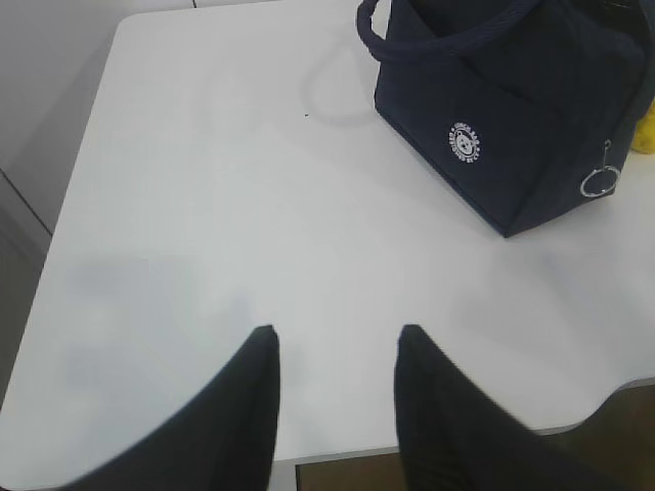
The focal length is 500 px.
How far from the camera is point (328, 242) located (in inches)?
16.81

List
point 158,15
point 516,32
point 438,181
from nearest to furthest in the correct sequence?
point 516,32, point 438,181, point 158,15

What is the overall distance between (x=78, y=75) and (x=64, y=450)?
53.0 centimetres

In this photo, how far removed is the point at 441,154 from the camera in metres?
0.443

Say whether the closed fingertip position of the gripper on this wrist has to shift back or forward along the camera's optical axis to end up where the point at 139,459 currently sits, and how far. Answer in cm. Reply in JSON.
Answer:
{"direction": "back", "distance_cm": 5.2}

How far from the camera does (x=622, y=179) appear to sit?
447mm

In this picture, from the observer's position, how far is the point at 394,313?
382mm

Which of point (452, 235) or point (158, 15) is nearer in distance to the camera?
point (452, 235)

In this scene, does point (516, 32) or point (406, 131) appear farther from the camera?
point (406, 131)

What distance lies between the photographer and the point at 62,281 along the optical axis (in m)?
0.419

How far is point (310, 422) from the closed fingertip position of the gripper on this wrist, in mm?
237

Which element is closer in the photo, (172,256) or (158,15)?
(172,256)

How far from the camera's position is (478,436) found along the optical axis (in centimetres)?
7.4

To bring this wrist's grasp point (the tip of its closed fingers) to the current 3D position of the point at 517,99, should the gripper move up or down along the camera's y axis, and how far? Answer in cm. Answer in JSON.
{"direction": "up", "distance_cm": 12.3}

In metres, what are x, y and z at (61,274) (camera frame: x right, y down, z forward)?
(-0.222, 0.038, 0.424)

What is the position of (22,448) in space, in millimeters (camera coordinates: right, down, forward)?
(-204, 147, 338)

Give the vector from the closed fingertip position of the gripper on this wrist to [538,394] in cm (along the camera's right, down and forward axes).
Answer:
(13.8, 7.5, 21.9)

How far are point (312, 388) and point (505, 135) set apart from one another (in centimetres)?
22.7

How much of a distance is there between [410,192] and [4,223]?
75.1cm

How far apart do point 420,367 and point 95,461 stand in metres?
0.315

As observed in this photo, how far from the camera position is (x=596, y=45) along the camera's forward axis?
30.0 centimetres

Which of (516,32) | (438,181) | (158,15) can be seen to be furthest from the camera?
(158,15)

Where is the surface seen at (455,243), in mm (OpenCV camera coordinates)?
(106, 12, 418)

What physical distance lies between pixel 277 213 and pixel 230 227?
0.142 ft

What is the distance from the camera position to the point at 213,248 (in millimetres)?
432

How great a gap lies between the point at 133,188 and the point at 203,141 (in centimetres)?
8.4

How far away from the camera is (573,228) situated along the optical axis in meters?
0.419
